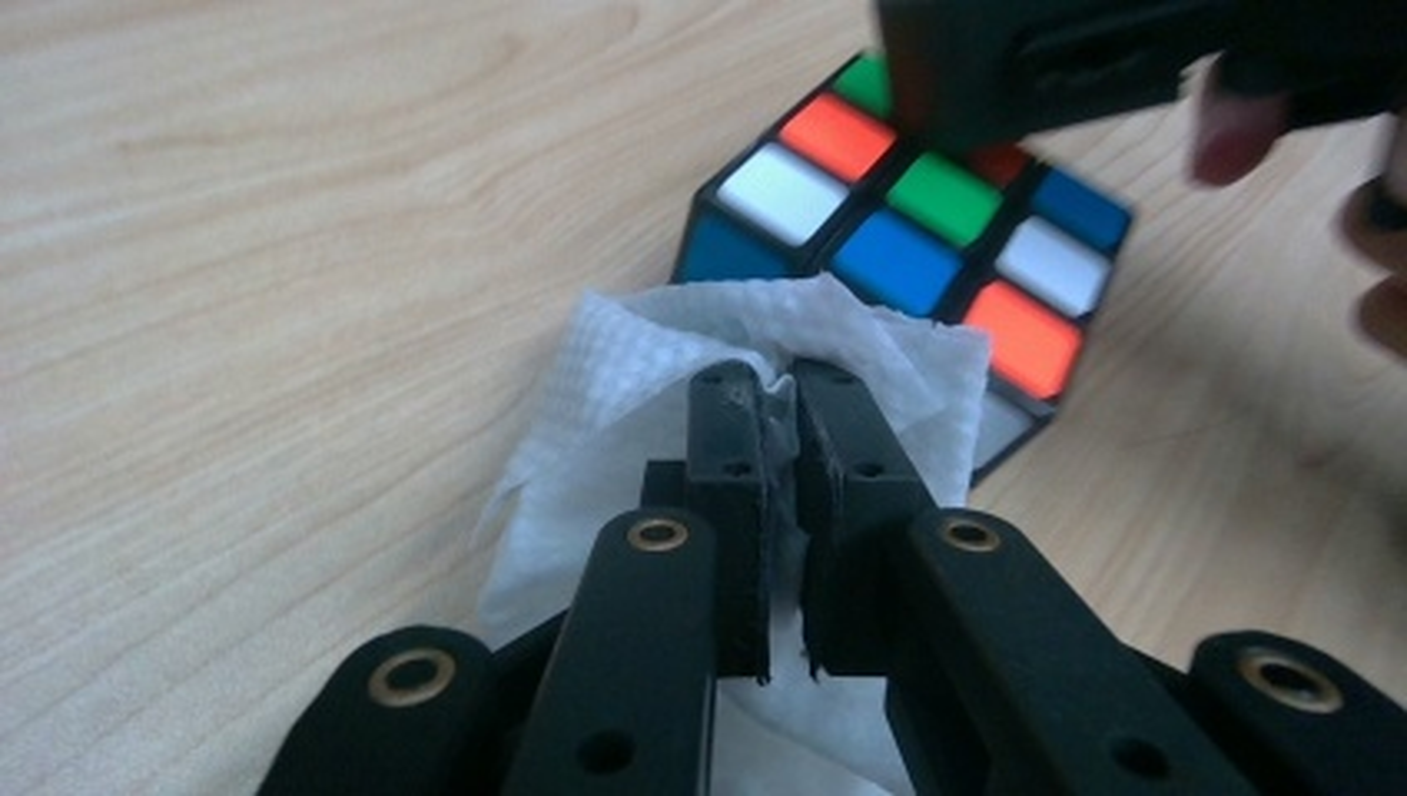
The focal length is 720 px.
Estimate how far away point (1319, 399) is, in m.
0.195
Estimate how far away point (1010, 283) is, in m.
0.104
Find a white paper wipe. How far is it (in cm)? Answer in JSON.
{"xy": [804, 741], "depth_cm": 8.5}
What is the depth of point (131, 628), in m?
0.103
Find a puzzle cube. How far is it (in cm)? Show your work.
Location: (973, 240)
Edges: (752, 147), (1076, 360)
Size in the image = sqrt((1076 - 752)^2 + (360 - 147)^2) = 388 px
Actual size ≈ 5.4 cm
Distance = focal length * actual size / size in the image = 720 * 5.4 / 388 = 10.0 cm
